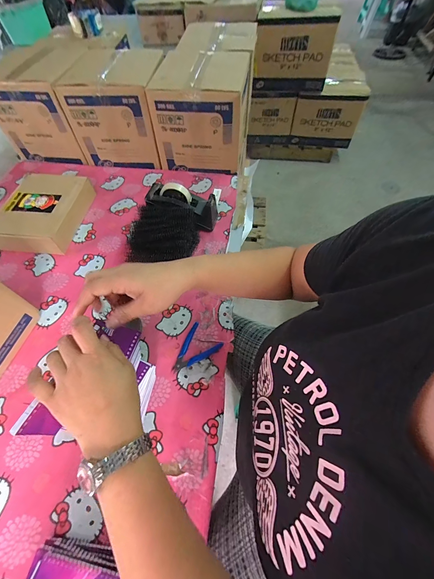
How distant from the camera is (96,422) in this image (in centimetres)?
25.0

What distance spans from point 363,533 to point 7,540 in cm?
56.3

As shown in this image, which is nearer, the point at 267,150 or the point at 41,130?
the point at 41,130

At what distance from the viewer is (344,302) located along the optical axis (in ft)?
0.826

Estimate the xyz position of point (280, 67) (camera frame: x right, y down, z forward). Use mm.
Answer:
(382, -1367, 1517)

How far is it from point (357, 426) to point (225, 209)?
70.1 centimetres

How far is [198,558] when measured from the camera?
0.780ft

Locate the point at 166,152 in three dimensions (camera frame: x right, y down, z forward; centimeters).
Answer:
(-17.7, -47.4, 84.9)

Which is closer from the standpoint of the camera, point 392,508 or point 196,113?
point 392,508

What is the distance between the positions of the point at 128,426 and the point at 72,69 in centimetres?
116.7

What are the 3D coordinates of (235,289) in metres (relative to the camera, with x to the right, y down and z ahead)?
(0.027, -0.002, 0.401)

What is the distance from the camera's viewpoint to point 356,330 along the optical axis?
0.232 m

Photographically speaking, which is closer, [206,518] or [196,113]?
[206,518]

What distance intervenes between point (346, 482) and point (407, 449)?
5.8 cm

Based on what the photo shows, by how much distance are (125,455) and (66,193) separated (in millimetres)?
762

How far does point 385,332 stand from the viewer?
21.1cm

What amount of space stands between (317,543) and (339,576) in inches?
0.97

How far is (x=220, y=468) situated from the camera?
105.2cm

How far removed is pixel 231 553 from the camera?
449 mm

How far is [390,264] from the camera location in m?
0.221

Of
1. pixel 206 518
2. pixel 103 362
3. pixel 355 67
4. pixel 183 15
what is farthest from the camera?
pixel 355 67

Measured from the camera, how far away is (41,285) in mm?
663

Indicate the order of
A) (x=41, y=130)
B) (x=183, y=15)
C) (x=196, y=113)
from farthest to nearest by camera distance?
1. (x=183, y=15)
2. (x=41, y=130)
3. (x=196, y=113)
